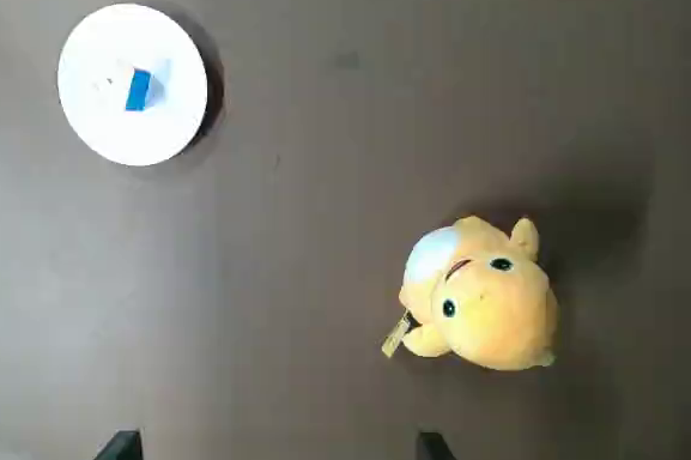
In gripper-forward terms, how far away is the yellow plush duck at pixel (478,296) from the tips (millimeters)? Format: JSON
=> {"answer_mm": 250}
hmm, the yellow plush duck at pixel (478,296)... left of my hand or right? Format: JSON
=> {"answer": "right"}
